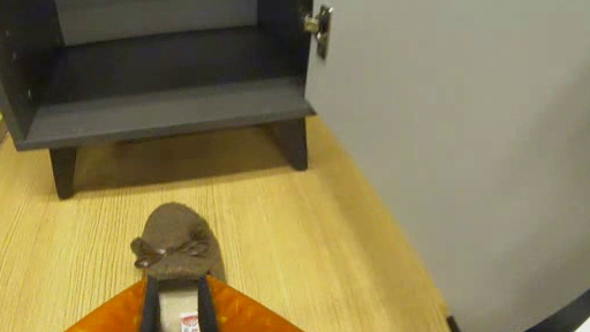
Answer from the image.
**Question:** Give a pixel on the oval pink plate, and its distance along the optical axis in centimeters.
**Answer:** Not in frame.

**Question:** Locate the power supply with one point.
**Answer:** Not in the image.

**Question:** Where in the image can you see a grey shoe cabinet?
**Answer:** [21, 43]

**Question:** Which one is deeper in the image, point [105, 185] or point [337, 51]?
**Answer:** Point [105, 185].

